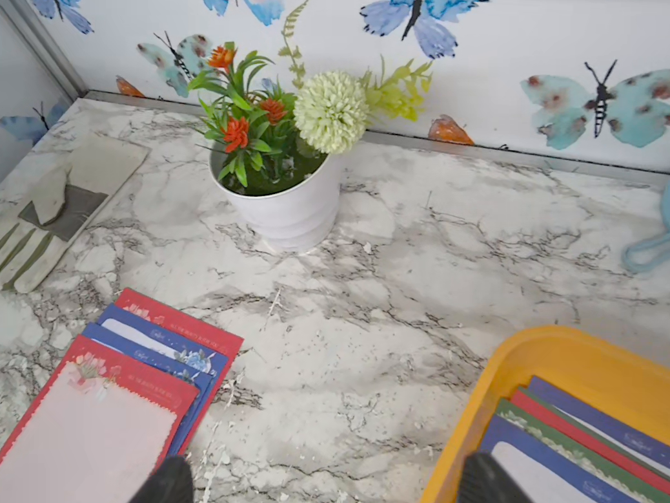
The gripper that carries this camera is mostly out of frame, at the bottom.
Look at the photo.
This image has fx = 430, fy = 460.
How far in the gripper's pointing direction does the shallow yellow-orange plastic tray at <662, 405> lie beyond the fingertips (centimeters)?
Approximately 16.0cm.
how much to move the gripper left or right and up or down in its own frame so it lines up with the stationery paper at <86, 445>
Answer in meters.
Move the gripper 0.218m left and 0.259m down.
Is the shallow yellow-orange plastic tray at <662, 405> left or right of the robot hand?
Easy: right.
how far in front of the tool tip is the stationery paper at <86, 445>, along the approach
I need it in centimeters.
Around 21.8cm to go.
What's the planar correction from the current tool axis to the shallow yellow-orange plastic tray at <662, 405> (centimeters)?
You'd move 24.0cm right and 14.6cm down.
